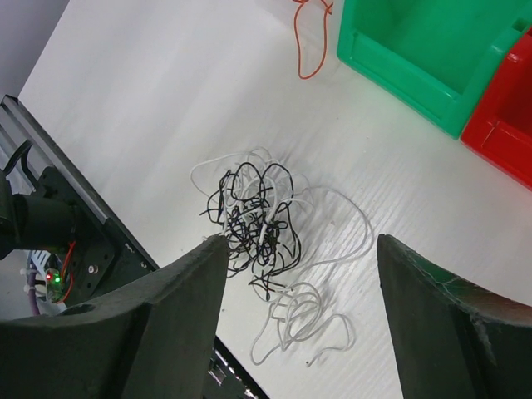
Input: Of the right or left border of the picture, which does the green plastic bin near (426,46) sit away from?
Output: Left
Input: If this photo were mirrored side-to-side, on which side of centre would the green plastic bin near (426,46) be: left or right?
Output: Left
